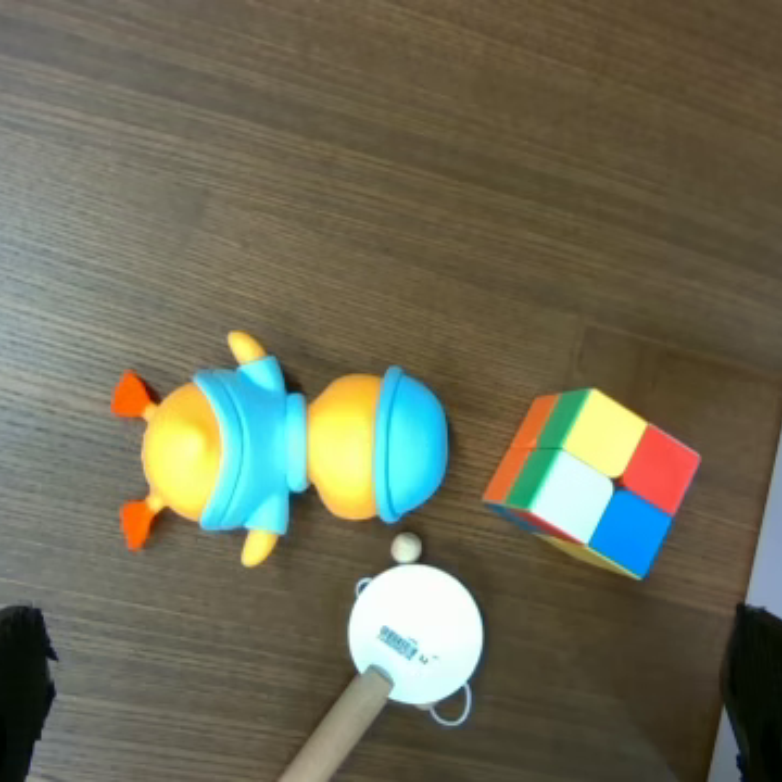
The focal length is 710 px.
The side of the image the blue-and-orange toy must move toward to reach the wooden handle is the right.
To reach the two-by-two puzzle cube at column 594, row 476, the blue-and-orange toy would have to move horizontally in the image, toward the right.
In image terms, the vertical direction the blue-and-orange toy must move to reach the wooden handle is down.
